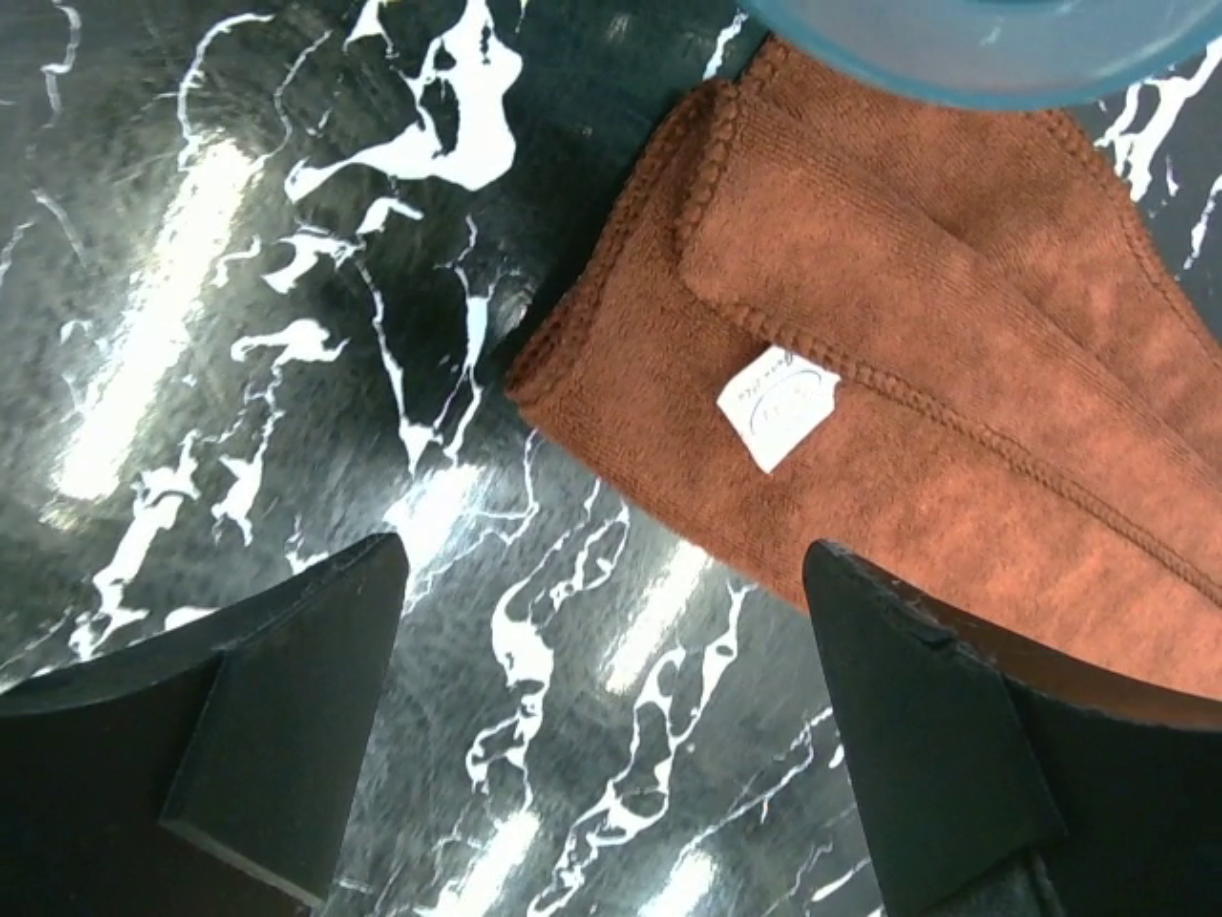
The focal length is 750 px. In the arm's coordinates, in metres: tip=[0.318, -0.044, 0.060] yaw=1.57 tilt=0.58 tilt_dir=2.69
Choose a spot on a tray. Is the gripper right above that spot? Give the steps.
Tray: at (955, 39)
Spot straight below the gripper: (551, 474)
Error right in the picture ~ 0.042 m
Error up in the picture ~ 0.091 m
Picture right, in the arm's axes = (cos(yaw), sin(yaw)) = (cos(1.57), sin(1.57)) = (0.001, 1.000)
Picture up, in the arm's axes = (-sin(yaw), cos(yaw)) = (-1.000, 0.001)
Move = error right * picture right + error up * picture up = 0.042 * (0.001, 1.000) + 0.091 * (-1.000, 0.001) = (-0.091, 0.042) m
New position = tip + move = (0.318, -0.044) + (-0.091, 0.042) = (0.227, -0.002) m
Length of the move = sqrt((-0.091)**2 + 0.042**2) = 0.100 m
Lined up (within 0.02 m)? 0.100 >= 0.02, so no
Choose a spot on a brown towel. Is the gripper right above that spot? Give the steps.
Brown towel: at (955, 440)
Spot straight below the gripper: (551, 474)
Error right in the picture ~ 0.120 m
Error up in the picture ~ 0.003 m
Picture right, in the arm's axes = (cos(yaw), sin(yaw)) = (cos(1.57), sin(1.57)) = (0.001, 1.000)
Picture up, in the arm's axes = (-sin(yaw), cos(yaw)) = (-1.000, 0.001)
Move = error right * picture right + error up * picture up = 0.120 * (0.001, 1.000) + 0.003 * (-1.000, 0.001) = (-0.003, 0.120) m
New position = tip + move = (0.318, -0.044) + (-0.003, 0.120) = (0.315, 0.076) m
Length of the move = sqrt((-0.003)**2 + 0.120**2) = 0.120 m
Lined up (within 0.02 m)? 0.120 >= 0.02, so no
